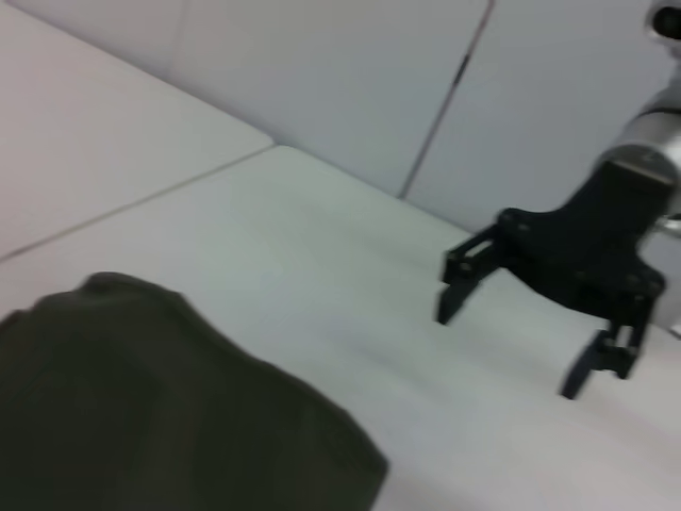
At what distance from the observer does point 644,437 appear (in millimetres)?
563

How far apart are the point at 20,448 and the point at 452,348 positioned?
1.180 feet

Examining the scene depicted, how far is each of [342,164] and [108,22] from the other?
38.7 centimetres

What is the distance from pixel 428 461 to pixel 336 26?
0.568m

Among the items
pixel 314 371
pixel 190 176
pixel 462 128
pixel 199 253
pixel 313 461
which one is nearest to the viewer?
pixel 313 461

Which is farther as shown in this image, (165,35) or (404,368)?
(165,35)

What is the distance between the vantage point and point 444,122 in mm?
799

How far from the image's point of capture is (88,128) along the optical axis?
69.2 cm

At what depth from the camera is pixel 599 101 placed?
715mm

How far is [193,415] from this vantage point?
0.396m

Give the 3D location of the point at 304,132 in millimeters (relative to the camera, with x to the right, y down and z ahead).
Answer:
(-38, -171, 870)

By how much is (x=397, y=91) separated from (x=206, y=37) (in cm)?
27.1

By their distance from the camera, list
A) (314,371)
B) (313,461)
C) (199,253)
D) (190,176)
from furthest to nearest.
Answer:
(190,176) → (199,253) → (314,371) → (313,461)

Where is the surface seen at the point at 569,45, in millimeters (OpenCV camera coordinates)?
(256, -233, 708)

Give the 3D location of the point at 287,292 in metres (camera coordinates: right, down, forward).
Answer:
(-0.039, 0.028, 0.558)

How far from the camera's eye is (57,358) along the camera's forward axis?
0.395 m

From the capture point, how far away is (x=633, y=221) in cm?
37.9

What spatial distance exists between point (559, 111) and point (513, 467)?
1.421ft

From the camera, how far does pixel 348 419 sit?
16.72 inches

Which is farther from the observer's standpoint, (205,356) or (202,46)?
(202,46)

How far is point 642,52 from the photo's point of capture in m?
0.684

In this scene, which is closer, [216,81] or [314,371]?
[314,371]

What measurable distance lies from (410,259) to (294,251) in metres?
0.144
